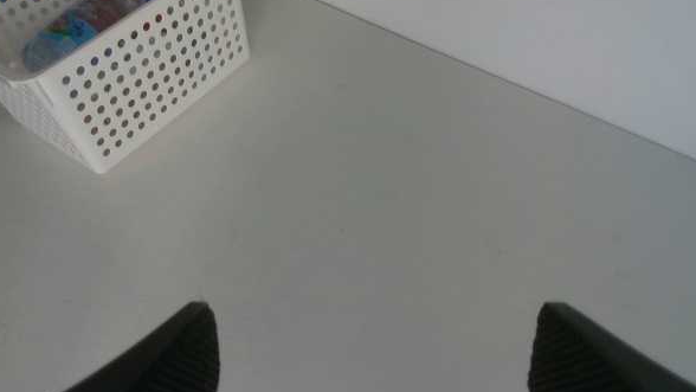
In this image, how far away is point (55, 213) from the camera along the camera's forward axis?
545mm

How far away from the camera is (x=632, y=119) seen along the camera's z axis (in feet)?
1.829

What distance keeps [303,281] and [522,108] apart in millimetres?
318

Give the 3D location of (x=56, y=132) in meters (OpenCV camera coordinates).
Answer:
(-0.287, -0.063, 0.529)

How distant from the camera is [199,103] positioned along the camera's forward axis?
639 millimetres

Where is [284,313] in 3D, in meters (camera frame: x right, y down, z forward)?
(-0.055, 0.101, 0.464)

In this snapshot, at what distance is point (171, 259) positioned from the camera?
1.650ft

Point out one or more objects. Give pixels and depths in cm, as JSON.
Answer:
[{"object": "tabletop", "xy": [418, 196], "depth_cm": 53.5}]

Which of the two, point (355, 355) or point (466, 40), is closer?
point (355, 355)

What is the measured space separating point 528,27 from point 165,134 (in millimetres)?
413

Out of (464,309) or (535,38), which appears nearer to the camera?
(464,309)

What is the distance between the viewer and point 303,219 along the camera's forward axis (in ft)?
1.724

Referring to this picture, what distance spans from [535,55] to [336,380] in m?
0.396

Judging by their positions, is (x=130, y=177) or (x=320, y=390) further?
(x=130, y=177)

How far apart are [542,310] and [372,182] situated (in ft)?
1.440

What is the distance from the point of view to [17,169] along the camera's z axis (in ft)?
1.928

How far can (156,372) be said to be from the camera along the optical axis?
0.286 ft

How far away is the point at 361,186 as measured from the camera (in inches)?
21.52
